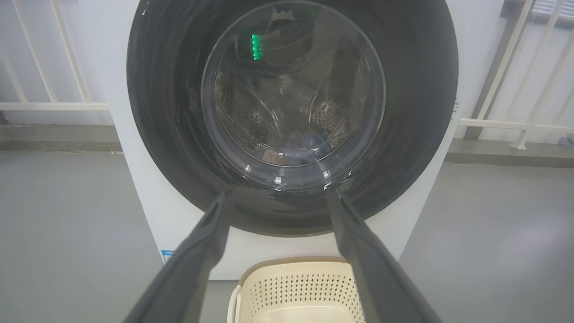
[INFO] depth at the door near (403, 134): 36.1 cm
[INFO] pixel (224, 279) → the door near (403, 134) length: 54.9 cm
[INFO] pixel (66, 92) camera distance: 108.7 cm
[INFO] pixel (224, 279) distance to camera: 57.8 cm
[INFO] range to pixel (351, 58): 32.8 cm
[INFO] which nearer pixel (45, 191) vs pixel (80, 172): pixel (45, 191)
